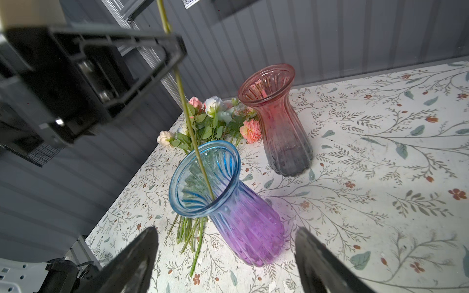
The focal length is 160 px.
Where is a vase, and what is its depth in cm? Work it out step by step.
Pixel: (290, 159)
Edge pixels: (263, 69), (287, 176)
Size in pixels = √((287 - 263)² + (176 - 69)²) = 110 px
Actual size ≈ 21.8 cm
Depth = focal length · actual size / size in pixels = 160 · 21.8 / 110 = 31.7 cm
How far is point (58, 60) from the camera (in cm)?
10.8
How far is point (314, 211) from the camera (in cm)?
31.7
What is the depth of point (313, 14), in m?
0.453
